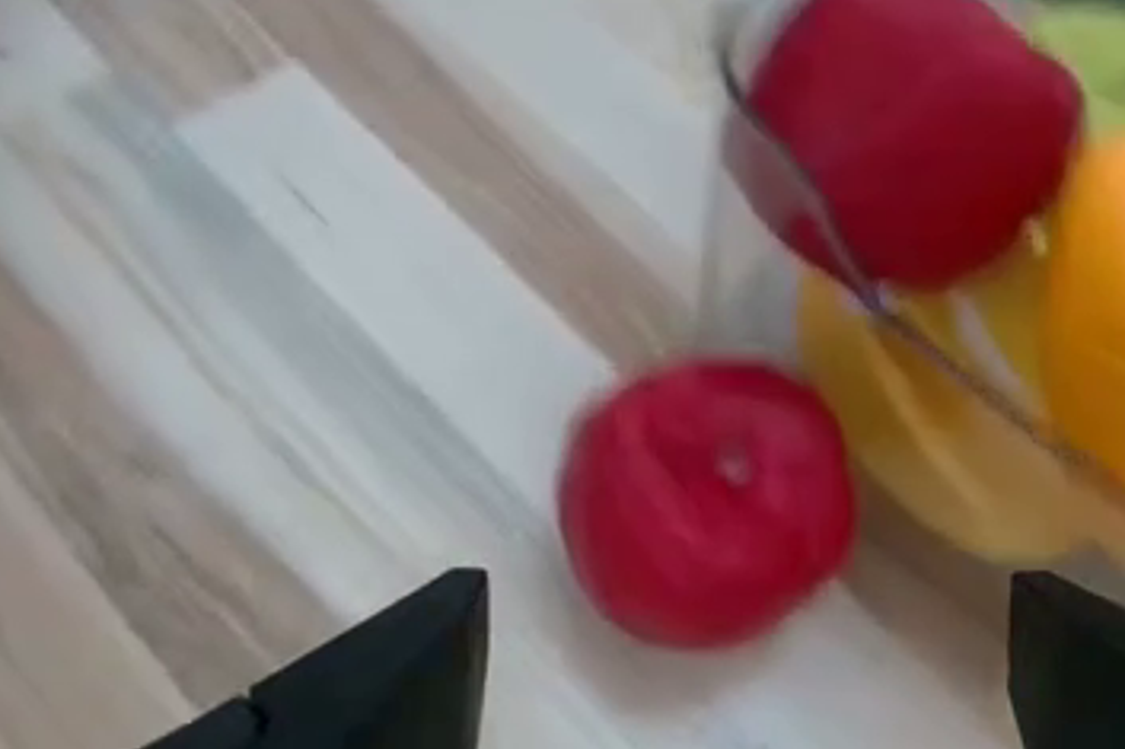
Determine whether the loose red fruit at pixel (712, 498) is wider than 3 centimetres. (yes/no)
yes

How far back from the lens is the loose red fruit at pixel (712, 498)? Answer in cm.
20.9 centimetres

